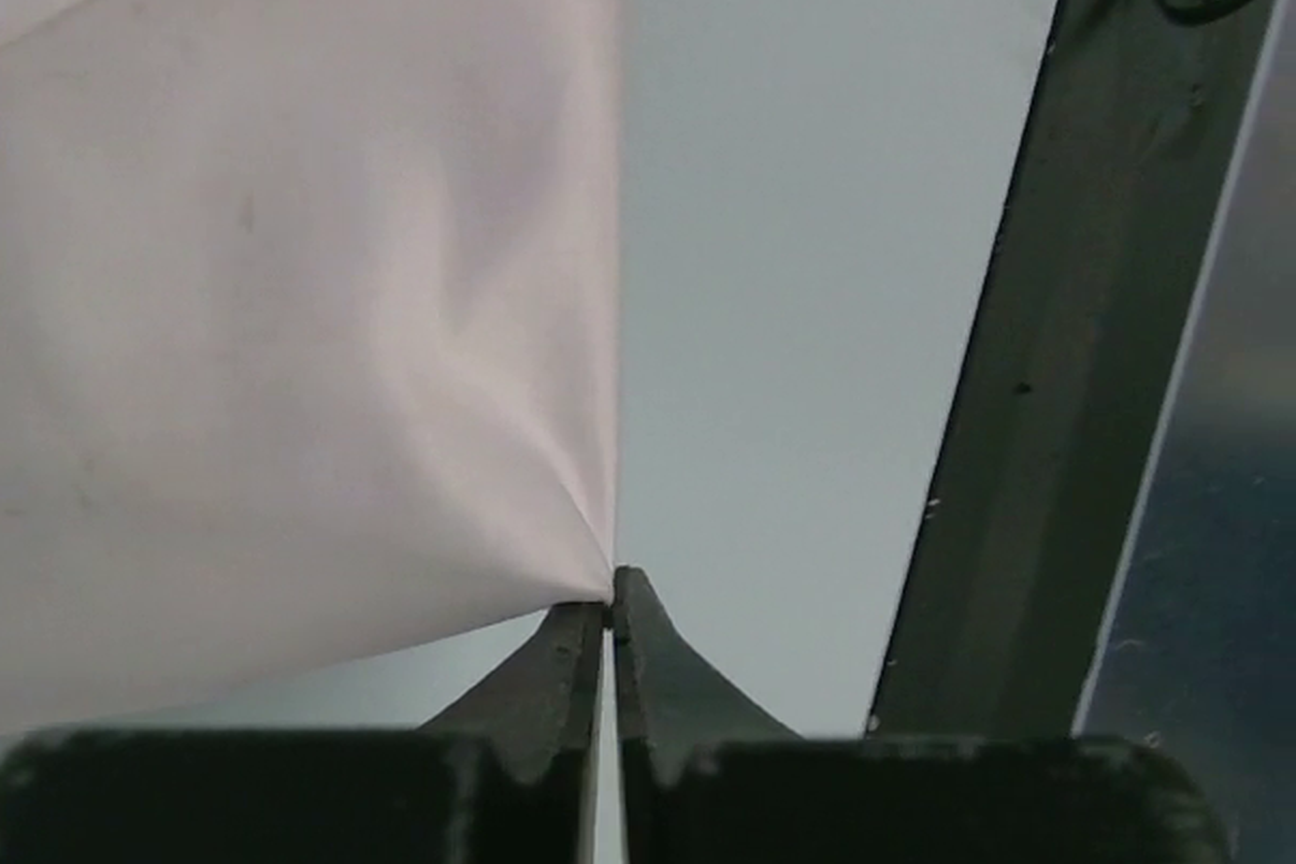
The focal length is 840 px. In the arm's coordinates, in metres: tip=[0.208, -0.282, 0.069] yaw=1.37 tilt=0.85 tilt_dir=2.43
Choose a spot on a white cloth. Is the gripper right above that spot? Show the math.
White cloth: pixel (271, 224)
Spot straight below the gripper: (481, 525)
Offset right in the picture: about -0.044 m
Offset up in the picture: about 0.067 m
Picture right, in the arm's axes = (cos(yaw), sin(yaw)) = (cos(1.37), sin(1.37)) = (0.199, 0.980)
Picture up, in the arm's axes = (-sin(yaw), cos(yaw)) = (-0.980, 0.199)
Move = offset right * picture right + offset up * picture up = -0.044 * (0.199, 0.980) + 0.067 * (-0.980, 0.199) = (-0.074, -0.030) m
Goal = tip + move = (0.208, -0.282) + (-0.074, -0.030) = (0.134, -0.312) m
Length of the move = sqrt((-0.074)^2 + (-0.030)^2) = 0.080 m
Lined up (within 0.02 m)? 0.080 >= 0.02, so no
